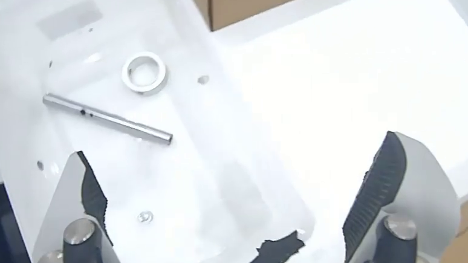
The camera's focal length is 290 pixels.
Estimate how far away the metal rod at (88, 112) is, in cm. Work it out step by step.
Real size: about 15.1 cm
Edge pixels: (42, 97), (171, 141)
Size in pixels = sqrt((171 - 42)^2 + (141 - 97)^2) = 136 px
Distance = focal length * real size / size in pixels = 290 * 15.1 / 136 = 32.2 cm
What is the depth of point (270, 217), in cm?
30.4
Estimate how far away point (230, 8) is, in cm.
33.3
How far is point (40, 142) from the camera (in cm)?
30.9
